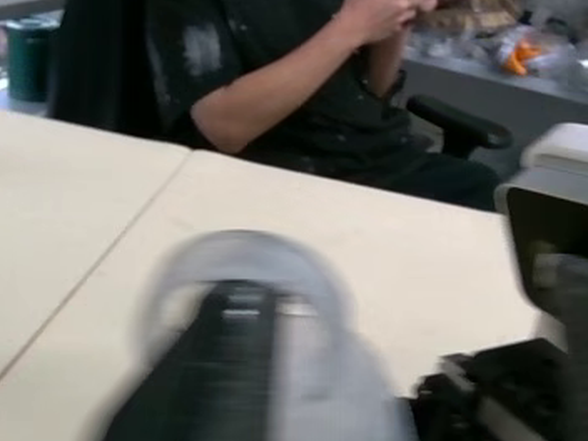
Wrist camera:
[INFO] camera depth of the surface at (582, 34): 145.7 cm
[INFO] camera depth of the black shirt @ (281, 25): 99.8 cm
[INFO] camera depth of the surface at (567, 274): 10.4 cm
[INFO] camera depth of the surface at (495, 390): 15.2 cm
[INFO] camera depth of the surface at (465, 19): 144.5 cm
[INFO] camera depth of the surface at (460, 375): 16.5 cm
